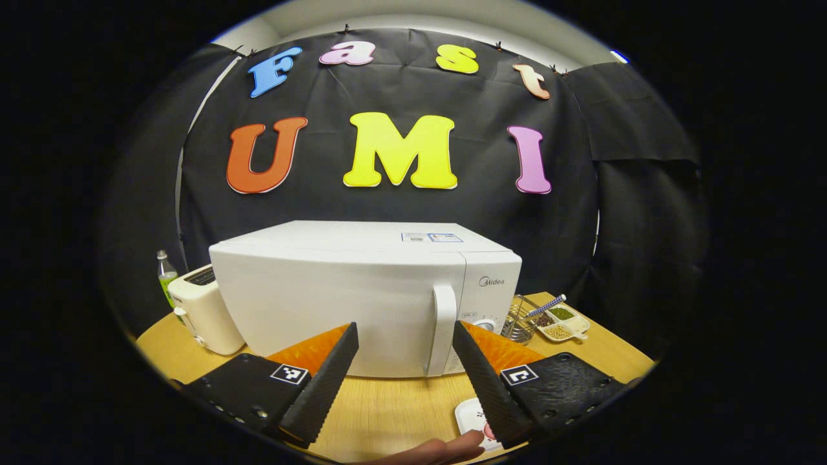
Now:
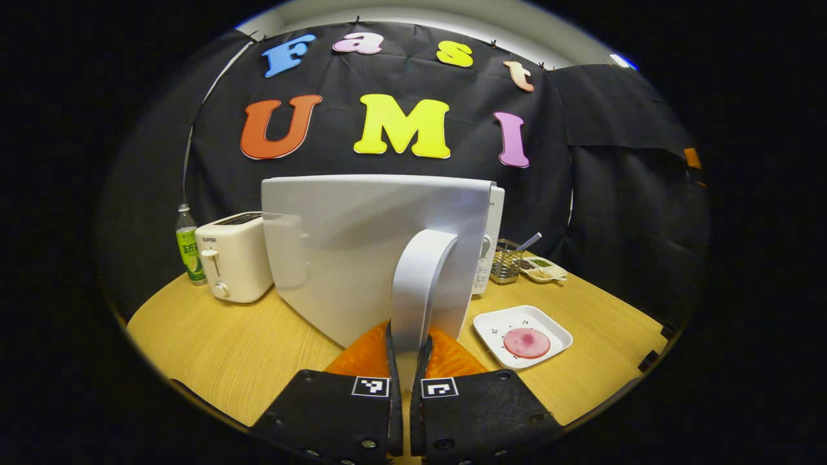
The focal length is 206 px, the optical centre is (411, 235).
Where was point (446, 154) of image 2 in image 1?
[452, 182]
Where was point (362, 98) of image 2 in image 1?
[352, 118]
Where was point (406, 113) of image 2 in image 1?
[403, 135]
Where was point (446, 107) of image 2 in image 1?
[450, 124]
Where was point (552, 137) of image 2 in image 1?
[574, 153]
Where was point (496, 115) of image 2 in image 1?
[510, 130]
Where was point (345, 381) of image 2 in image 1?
on the gripper
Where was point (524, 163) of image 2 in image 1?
[545, 188]
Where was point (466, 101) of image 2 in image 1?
[475, 114]
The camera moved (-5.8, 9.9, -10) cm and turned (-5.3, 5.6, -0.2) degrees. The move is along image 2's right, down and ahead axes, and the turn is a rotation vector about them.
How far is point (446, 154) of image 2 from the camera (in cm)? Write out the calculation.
Same point in image 1: (452, 182)
Lens distortion: too large to triangulate
Depth by eye ≈ 69.4 cm
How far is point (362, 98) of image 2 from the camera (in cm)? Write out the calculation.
Same point in image 1: (352, 118)
Lens distortion: too large to triangulate
Depth by eye ≈ 58.4 cm
